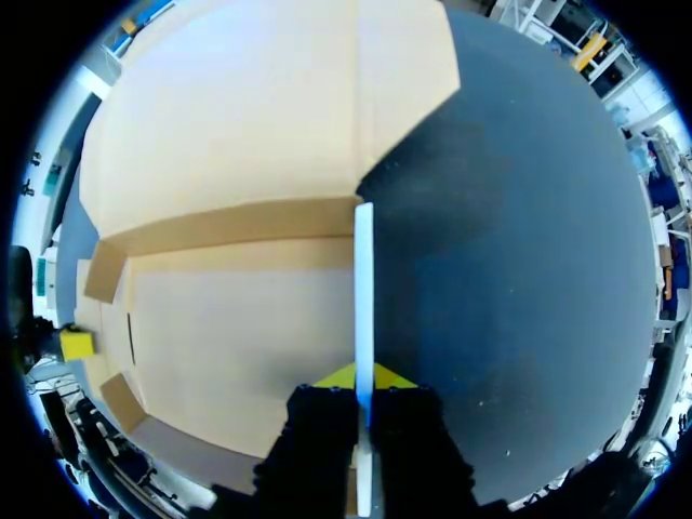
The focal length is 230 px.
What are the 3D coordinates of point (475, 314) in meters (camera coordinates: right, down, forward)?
(0.059, 0.019, 0.107)

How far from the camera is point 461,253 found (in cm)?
10.8

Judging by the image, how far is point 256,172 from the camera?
0.365 feet

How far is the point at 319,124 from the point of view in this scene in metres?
0.112

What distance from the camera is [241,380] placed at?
0.106 metres

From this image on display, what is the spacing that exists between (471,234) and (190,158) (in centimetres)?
19.6

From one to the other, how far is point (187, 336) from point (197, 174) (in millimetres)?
108

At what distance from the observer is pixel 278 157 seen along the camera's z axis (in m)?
0.112

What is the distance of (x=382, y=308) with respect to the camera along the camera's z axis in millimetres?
108

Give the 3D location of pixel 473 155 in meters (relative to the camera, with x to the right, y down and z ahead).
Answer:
(0.068, -0.075, 0.112)

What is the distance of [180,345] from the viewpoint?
0.107m

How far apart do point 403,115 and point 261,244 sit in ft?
0.381

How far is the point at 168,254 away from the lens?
0.111 m

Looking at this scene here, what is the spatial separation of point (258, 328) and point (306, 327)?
0.026 meters

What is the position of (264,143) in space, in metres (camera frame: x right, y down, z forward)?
(-0.060, -0.083, 0.112)

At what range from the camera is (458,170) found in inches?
4.37

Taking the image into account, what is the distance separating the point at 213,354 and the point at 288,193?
0.334 feet

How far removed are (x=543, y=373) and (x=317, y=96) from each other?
239 millimetres
